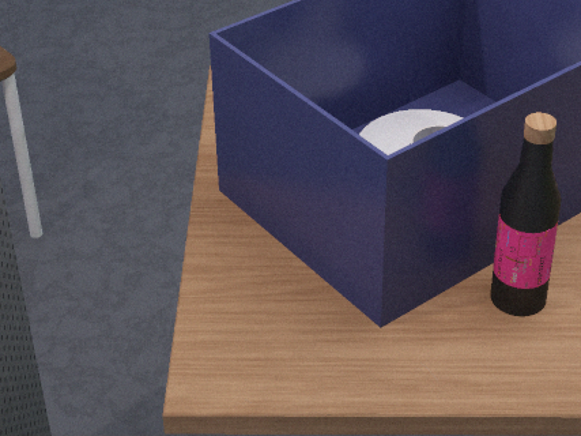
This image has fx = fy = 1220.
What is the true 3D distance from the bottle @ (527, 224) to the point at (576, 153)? Roughly 0.18 m
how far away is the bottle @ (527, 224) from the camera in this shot Roughly 1.22 m
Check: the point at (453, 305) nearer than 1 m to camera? No
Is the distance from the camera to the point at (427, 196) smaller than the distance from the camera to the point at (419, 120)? Yes
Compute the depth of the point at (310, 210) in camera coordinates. Roughly 1.31 m
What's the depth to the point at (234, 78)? Roughly 1.33 m
